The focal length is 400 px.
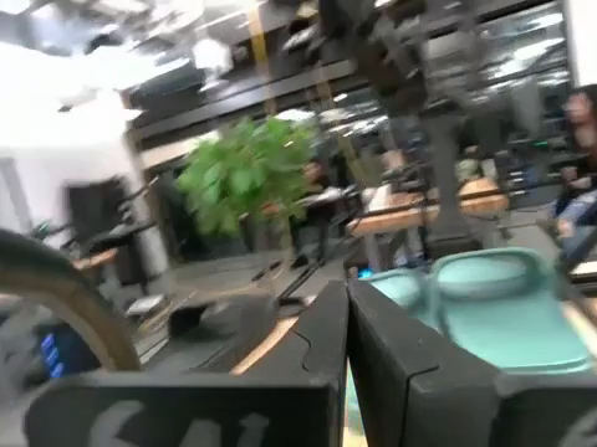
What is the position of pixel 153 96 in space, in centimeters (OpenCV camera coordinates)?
(-183.3, -161.4, 516.1)

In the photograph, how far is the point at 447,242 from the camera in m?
0.730

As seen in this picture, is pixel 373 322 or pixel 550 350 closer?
pixel 373 322

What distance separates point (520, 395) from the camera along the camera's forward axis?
0.034 metres

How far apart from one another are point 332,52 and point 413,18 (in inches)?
3.98

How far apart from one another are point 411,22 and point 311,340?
0.474 meters

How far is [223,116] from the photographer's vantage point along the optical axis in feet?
16.929

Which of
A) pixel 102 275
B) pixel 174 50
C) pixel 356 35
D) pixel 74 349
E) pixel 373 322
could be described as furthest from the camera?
pixel 174 50

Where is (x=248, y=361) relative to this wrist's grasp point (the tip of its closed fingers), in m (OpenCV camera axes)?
(-0.066, 0.123, 0.308)

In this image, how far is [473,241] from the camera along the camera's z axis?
709 millimetres

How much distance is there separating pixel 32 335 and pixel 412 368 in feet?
12.443

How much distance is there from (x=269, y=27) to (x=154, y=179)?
7.819 feet

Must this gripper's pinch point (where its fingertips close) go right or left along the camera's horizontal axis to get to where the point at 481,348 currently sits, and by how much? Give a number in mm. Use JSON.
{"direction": "right", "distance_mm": 115}

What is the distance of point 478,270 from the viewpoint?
0.376 meters

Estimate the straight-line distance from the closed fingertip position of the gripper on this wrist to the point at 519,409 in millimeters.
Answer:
74

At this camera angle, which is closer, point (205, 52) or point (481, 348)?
point (481, 348)

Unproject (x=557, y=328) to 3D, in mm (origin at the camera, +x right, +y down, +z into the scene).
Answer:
(181, 73, 272)

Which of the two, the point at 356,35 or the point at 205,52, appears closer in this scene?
the point at 356,35

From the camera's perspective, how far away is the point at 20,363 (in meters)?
3.015

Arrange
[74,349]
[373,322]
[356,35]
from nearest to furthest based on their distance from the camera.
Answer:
[373,322] < [356,35] < [74,349]

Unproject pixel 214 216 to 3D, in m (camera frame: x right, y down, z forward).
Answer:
(-0.128, -0.010, 0.619)

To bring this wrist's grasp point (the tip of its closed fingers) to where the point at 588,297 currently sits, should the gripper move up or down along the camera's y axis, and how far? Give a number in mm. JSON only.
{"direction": "down", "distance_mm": 112}

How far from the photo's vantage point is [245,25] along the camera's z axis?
192.99 inches

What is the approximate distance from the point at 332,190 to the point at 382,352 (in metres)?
3.920

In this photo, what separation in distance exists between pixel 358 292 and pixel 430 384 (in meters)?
0.040

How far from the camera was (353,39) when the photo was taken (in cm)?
46.9

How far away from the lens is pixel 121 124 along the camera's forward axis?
5.148m
